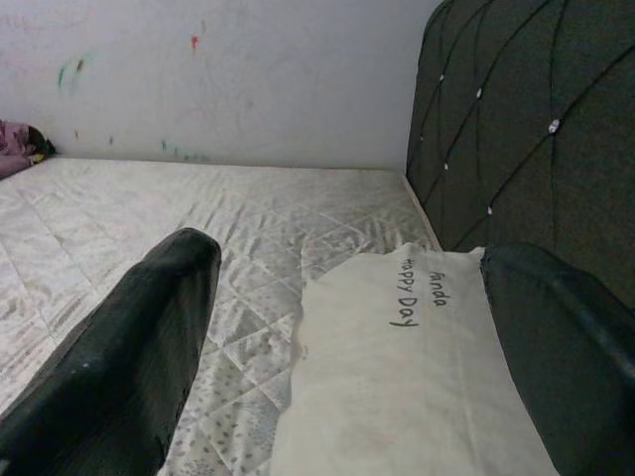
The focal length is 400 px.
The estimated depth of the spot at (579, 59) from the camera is 46.9 cm.
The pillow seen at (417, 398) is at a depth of 37.1 cm.
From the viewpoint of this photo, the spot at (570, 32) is 49.6 cm away.
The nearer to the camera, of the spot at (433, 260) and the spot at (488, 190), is the spot at (433, 260).
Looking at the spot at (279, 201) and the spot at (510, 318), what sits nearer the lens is the spot at (510, 318).
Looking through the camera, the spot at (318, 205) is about 112.0 cm away.
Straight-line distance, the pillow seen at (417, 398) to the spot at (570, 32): 47.0 cm.
